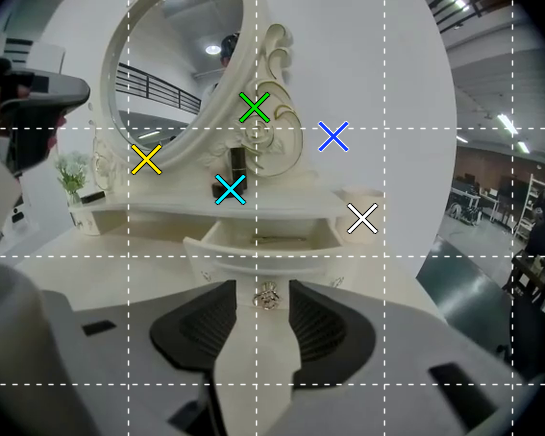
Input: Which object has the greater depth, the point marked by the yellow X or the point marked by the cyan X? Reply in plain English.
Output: The point marked by the yellow X is farther.
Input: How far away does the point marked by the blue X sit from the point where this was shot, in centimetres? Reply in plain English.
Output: That's 25.6 cm.
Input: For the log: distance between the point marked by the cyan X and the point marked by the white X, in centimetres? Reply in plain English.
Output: I'd say 21.5 cm.
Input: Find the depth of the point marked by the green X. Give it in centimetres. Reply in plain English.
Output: Estimated at 22.5 cm.
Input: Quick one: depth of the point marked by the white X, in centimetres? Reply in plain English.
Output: Its depth is about 21.8 cm.
